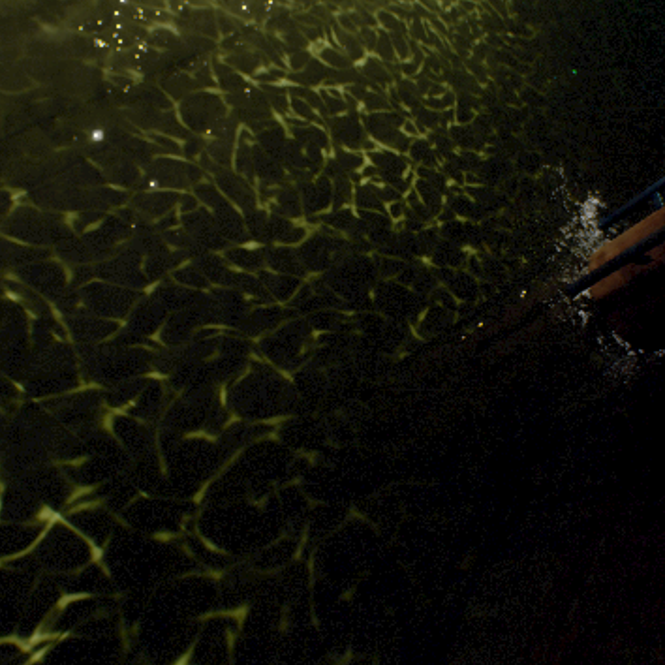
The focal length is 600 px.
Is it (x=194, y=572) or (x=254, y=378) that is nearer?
(x=194, y=572)

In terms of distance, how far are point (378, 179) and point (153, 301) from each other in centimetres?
449

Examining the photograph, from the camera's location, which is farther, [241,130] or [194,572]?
[241,130]

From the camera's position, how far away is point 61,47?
321 inches

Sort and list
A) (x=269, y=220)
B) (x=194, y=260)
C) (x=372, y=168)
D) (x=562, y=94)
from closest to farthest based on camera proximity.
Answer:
1. (x=194, y=260)
2. (x=269, y=220)
3. (x=372, y=168)
4. (x=562, y=94)

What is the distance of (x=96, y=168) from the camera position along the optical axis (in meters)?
8.01

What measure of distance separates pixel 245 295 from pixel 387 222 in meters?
2.81

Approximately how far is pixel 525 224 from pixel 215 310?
20.3 feet

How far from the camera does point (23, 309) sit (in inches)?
274

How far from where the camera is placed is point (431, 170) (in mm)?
10935

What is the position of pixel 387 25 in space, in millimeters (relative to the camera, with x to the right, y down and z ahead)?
(1163, -6342, 11915)

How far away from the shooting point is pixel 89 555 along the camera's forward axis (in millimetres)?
6349

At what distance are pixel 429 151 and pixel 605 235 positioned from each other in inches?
151

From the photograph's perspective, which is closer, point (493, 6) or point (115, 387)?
point (115, 387)

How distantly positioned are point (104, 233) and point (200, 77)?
309cm

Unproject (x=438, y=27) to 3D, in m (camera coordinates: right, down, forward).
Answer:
(2.43, -6.97, 13.02)

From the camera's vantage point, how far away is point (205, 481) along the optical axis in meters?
6.99

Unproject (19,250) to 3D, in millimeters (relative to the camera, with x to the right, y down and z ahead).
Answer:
(-3462, -960, 7276)

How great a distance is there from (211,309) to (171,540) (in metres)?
2.80

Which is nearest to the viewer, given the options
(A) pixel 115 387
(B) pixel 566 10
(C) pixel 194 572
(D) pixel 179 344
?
(C) pixel 194 572

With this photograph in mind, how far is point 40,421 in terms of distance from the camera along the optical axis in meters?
6.55

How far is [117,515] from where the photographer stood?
6492mm

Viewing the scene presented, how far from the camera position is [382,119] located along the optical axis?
35.8 feet
